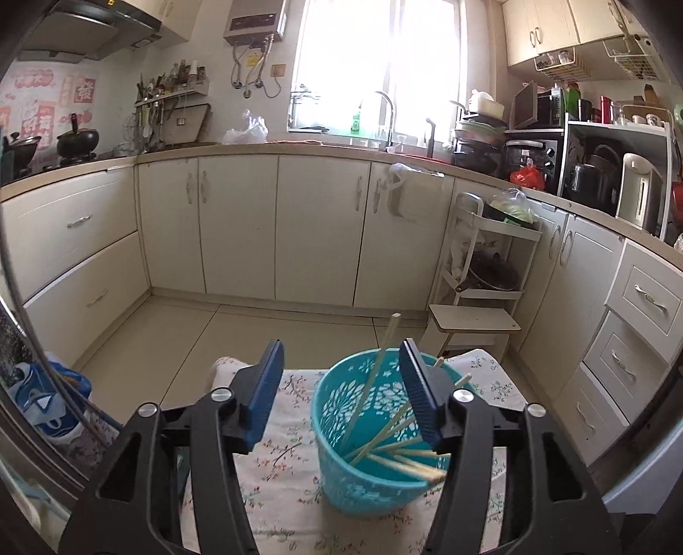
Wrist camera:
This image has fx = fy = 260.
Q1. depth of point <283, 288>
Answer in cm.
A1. Around 122.8 cm

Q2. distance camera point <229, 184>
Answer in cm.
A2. Around 100.4 cm

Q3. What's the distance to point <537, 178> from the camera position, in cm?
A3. Around 93.4 cm

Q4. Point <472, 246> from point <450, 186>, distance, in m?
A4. Around 0.307 m

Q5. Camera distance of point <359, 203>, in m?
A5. Around 1.056 m

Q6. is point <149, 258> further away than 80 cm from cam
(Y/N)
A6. Y

